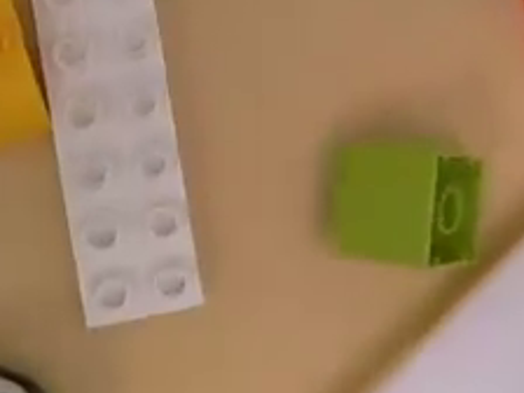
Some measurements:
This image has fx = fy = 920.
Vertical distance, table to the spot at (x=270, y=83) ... 0.0cm
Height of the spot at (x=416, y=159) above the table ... 3.0cm
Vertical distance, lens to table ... 26.9cm
